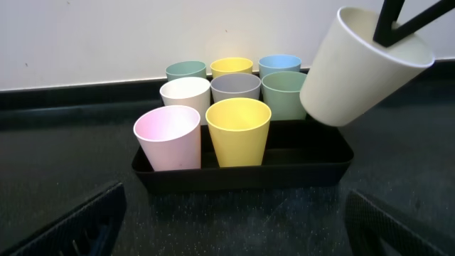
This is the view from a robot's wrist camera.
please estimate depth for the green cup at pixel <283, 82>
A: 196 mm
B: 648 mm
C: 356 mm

C

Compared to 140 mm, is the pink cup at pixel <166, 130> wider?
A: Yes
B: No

B

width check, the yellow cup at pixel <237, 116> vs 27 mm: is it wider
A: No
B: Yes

B

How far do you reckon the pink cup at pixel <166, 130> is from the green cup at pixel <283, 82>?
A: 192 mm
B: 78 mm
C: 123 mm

A

